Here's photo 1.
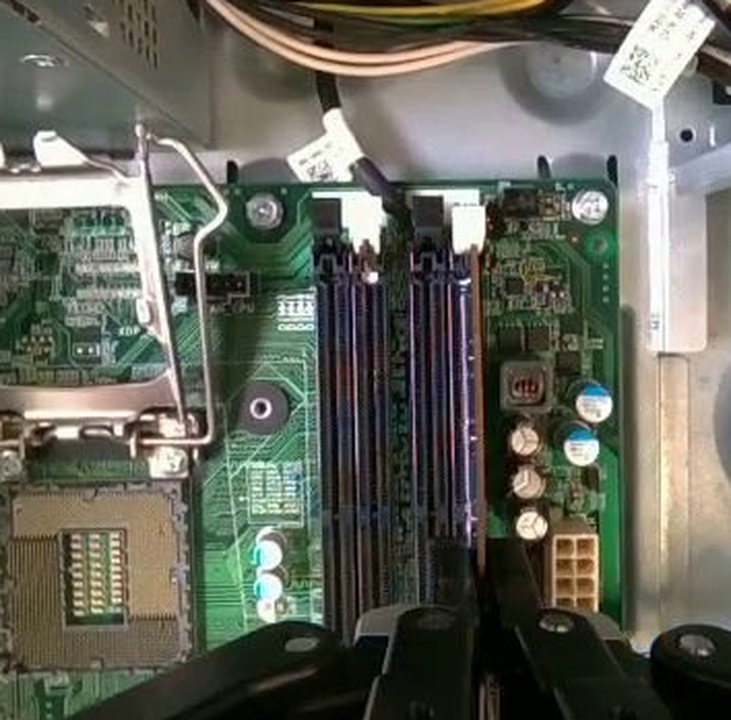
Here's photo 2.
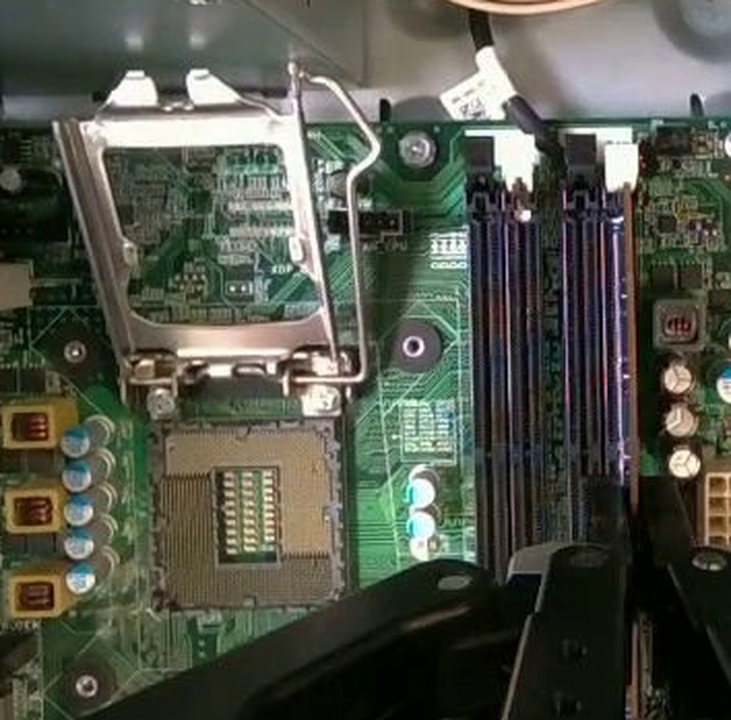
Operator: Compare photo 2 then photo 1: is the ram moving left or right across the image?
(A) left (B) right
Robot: (A)
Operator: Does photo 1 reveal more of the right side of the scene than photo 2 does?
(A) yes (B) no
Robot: (A)
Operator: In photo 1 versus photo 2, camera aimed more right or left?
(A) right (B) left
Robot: (A)
